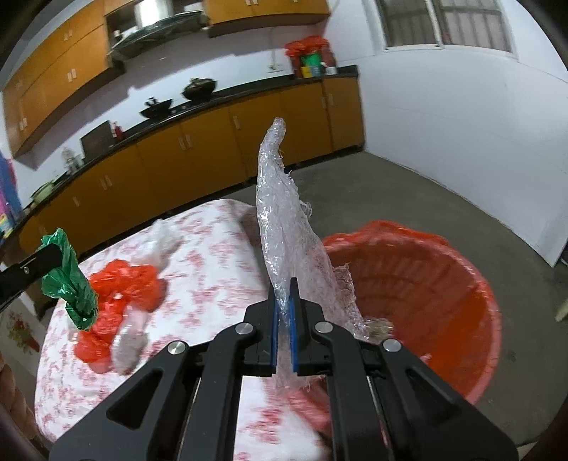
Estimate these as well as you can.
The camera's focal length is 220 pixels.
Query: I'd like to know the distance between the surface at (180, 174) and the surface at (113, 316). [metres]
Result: 1.52
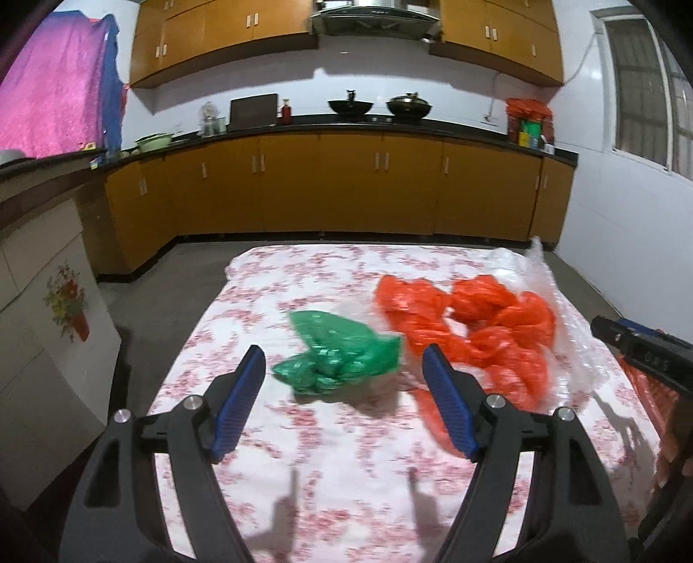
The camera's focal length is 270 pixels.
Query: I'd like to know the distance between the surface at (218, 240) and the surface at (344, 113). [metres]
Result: 1.26
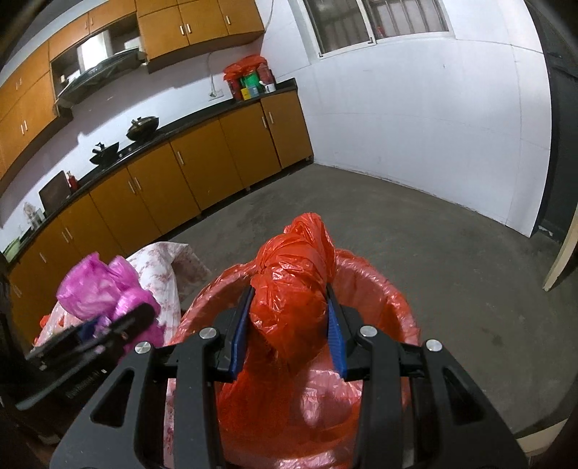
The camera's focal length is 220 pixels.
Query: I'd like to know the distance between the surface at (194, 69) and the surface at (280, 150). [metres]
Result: 1.25
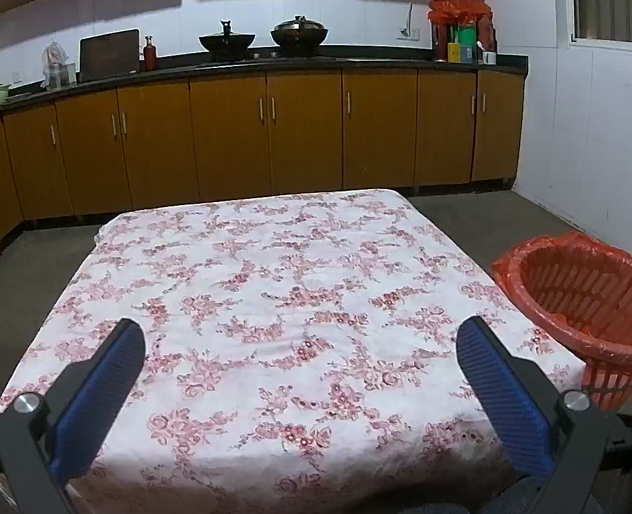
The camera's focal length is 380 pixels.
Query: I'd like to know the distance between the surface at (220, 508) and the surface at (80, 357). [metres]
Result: 0.20
